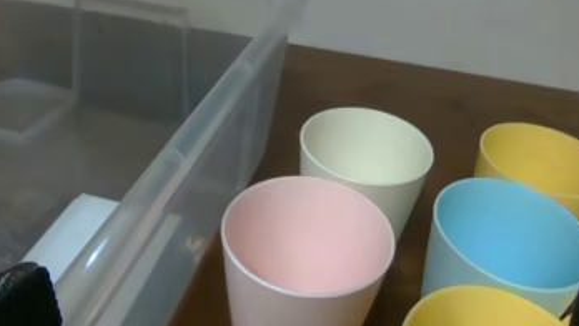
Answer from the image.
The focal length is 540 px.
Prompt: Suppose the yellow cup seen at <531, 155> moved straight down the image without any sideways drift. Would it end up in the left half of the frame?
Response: No

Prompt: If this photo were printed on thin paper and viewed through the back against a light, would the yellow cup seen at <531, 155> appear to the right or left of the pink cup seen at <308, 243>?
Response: Left

